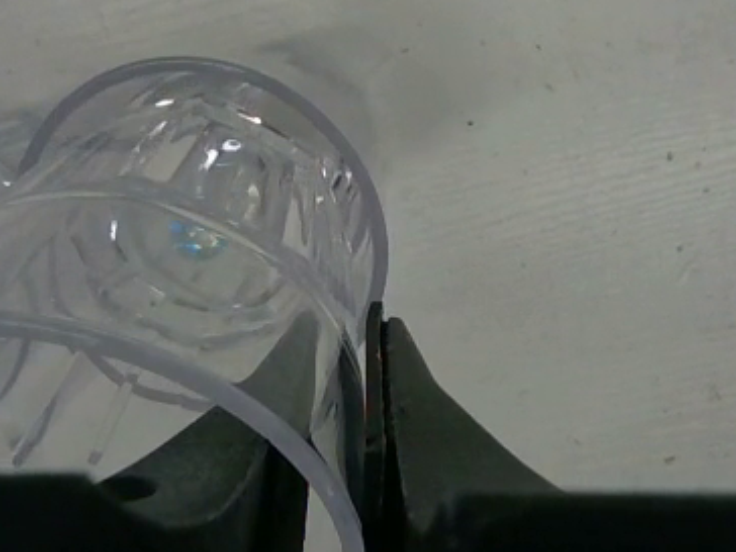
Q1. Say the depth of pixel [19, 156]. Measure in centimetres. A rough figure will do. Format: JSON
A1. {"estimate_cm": 26}

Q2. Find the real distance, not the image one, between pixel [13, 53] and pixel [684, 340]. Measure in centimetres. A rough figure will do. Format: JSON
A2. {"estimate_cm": 24}

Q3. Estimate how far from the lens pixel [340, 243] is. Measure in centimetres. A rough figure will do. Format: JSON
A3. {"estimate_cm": 26}

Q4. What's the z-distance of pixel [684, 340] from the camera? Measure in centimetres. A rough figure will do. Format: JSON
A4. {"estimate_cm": 27}

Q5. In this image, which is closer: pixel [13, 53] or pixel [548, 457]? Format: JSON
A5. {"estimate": "pixel [13, 53]"}

